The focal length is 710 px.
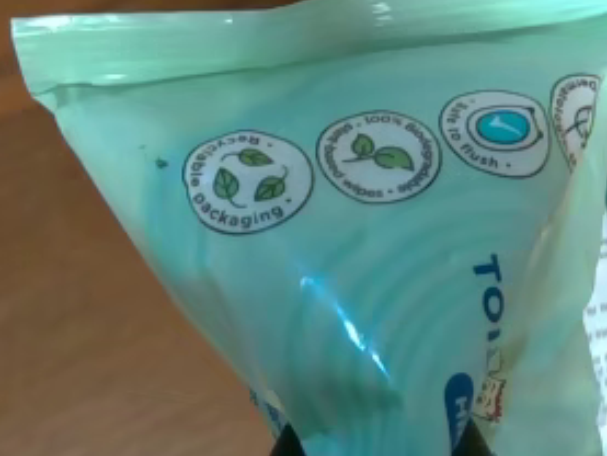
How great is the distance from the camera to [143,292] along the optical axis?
0.210m

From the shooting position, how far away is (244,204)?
89mm

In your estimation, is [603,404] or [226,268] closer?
[226,268]

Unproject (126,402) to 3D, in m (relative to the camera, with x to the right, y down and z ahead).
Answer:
(-0.049, 0.049, 0.206)

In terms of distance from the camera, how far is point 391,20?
0.140m

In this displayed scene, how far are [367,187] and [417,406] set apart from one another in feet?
0.091

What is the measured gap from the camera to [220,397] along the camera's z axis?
20.7 cm

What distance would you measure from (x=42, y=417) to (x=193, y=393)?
0.136 feet

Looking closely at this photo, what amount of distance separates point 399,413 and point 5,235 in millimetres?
165

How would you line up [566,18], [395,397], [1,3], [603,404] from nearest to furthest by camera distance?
[395,397] < [566,18] < [603,404] < [1,3]

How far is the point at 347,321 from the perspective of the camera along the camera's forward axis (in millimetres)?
81

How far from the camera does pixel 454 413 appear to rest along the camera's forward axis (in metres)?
0.076

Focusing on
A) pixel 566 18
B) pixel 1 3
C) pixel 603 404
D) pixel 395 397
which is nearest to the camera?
pixel 395 397

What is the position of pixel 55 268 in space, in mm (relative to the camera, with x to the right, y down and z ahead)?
(-70, 12, 210)

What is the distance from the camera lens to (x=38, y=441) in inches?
8.01

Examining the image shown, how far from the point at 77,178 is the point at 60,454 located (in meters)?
0.078

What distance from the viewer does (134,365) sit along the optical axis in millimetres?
208

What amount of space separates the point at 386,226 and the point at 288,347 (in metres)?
0.019

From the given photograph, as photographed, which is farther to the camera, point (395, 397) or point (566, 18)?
point (566, 18)

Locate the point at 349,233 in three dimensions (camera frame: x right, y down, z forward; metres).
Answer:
(0.006, 0.001, 0.086)

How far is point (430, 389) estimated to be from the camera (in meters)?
0.077

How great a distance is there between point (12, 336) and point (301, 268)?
0.490 feet
